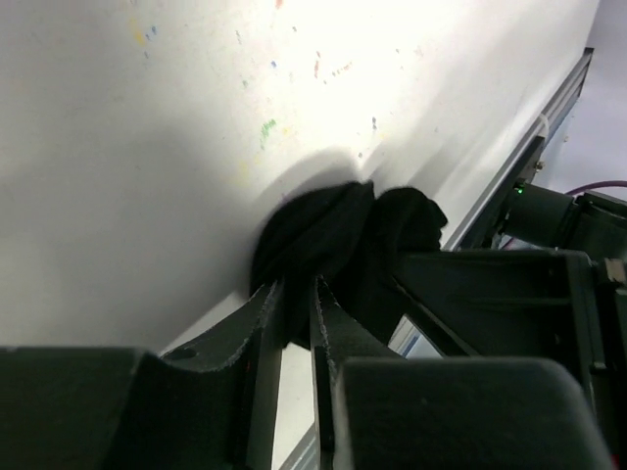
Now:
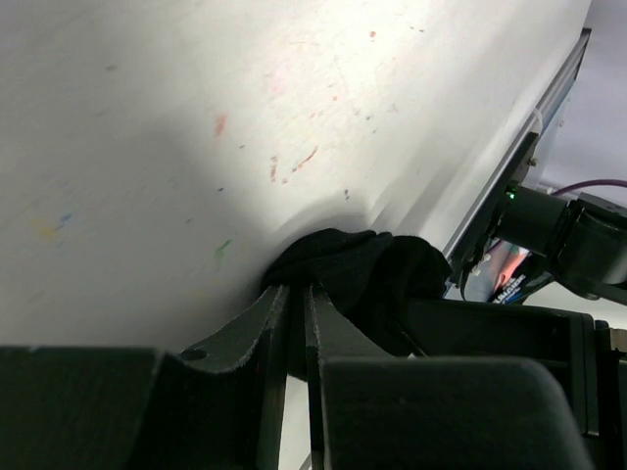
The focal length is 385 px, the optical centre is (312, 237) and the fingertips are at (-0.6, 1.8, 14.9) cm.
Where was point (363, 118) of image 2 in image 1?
[394, 49]
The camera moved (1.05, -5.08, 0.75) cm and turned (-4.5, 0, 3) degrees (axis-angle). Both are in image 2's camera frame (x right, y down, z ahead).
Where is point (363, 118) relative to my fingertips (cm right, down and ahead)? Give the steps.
In image 1: (394, 49)
Lens distortion: small
Corrected for the turn = (394, 49) rotated by (4.5, 0, -3) degrees = (386, 6)
Shift in y = 6 - 118 = -112 px
Pixels from centre = 6 - 237 = -231 px
Depth = (focal length * move down - pixels from centre * move ahead) / shift = (385 * (-5.08) - (-231) * 0.75) / (-112) = (-1955.8 - (-173.25)) / (-112) = -1782.55 / (-112) = 15.9 cm
Right of the camera = (x - centre x) * depth / focal length = (363 - 312) * 15.9 / 385 = 2.1 cm
Down from the camera = (y - centre y) * depth / focal length = (118 - 237) * 15.9 / 385 = -4.9 cm
From the fingertips = (right, down, depth) - fingertips = (2.1, -4.9, 15.9) - (-0.6, 1.8, 14.9) = (2.7, -6.7, 1.0) cm
Would closing now pinch that exact spot? no
